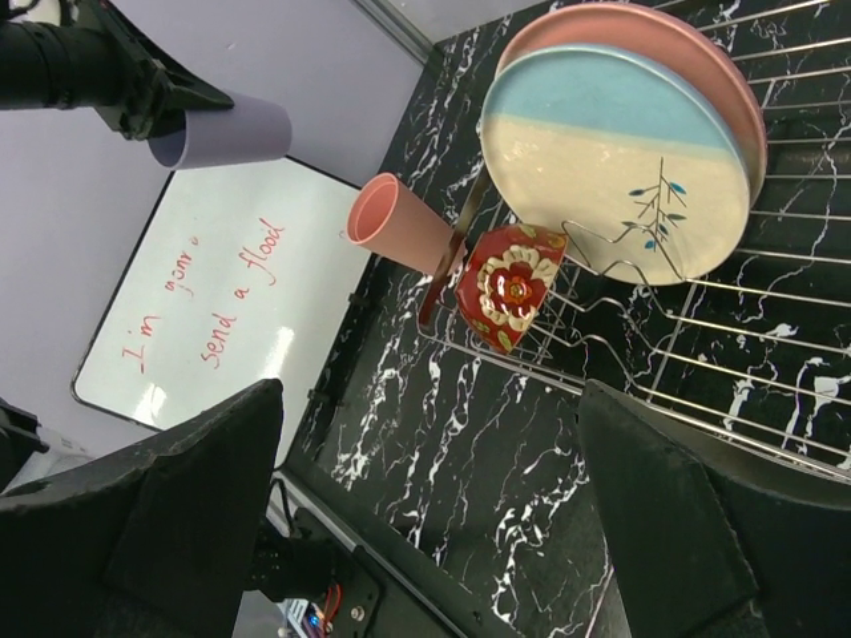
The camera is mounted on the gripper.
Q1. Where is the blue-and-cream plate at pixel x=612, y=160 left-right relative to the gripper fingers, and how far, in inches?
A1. That's 5.1 inches right.

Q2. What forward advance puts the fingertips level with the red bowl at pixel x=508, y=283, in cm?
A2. The red bowl at pixel x=508, y=283: 19.8 centimeters.

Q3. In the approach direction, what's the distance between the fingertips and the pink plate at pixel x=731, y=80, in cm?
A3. I'd say 20.8 centimeters.

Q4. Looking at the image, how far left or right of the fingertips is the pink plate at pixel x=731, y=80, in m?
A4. 0.171 meters right or so.

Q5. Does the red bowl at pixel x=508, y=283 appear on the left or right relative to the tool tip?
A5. Right!

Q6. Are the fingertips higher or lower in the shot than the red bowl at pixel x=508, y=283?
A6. The fingertips are lower in the shot.

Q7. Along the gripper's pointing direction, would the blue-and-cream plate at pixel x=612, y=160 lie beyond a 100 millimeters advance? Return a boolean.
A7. true

